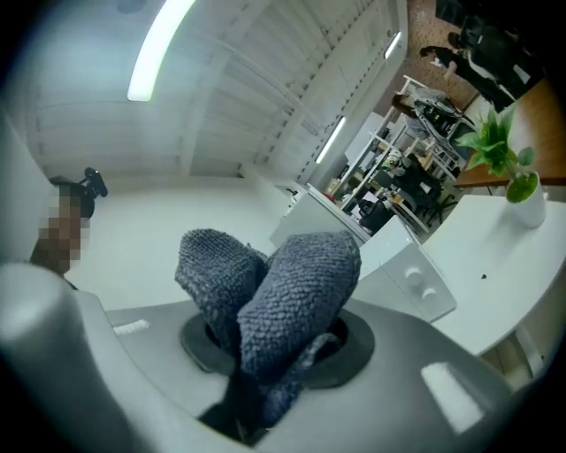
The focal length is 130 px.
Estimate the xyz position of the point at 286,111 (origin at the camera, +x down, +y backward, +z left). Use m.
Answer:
(-1.827, -1.782, -0.070)

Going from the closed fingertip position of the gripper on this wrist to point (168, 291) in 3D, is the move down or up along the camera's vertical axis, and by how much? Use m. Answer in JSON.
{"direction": "down", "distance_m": 0.320}

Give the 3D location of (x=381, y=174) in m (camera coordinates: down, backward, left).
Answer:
(-0.944, -2.130, -1.890)

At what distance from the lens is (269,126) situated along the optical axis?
5.926 ft

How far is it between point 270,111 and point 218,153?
3.197 ft

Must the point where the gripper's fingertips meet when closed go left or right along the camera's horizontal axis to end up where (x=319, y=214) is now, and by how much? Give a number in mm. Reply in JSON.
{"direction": "right", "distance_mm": 258}

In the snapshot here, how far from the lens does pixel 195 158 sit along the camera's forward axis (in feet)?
4.67

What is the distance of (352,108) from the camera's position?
2.47 metres

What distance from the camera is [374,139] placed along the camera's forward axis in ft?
7.73

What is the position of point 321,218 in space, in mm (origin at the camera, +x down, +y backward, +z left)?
(-35, -881, -262)

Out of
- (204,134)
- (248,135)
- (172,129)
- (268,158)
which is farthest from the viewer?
(268,158)

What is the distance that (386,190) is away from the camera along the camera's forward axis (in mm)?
2068

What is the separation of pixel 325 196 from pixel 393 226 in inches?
20.54

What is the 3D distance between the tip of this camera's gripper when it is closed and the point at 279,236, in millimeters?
933

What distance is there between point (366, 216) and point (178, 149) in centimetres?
270.9

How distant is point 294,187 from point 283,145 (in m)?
0.77

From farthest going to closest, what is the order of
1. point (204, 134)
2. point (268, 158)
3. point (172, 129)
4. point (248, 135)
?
point (268, 158), point (248, 135), point (204, 134), point (172, 129)

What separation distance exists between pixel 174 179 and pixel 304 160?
285.2cm

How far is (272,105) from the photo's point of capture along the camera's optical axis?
1.56 meters

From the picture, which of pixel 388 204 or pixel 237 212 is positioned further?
pixel 388 204

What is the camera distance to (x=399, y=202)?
1.61m

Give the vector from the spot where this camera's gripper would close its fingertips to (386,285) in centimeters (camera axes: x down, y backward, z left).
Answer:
(11.1, -18.0, -28.6)

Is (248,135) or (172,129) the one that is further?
(248,135)

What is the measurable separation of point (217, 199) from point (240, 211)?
0.29 metres

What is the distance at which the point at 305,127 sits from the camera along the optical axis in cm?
233.0

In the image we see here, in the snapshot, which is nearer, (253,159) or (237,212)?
(237,212)

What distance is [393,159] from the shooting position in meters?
1.30
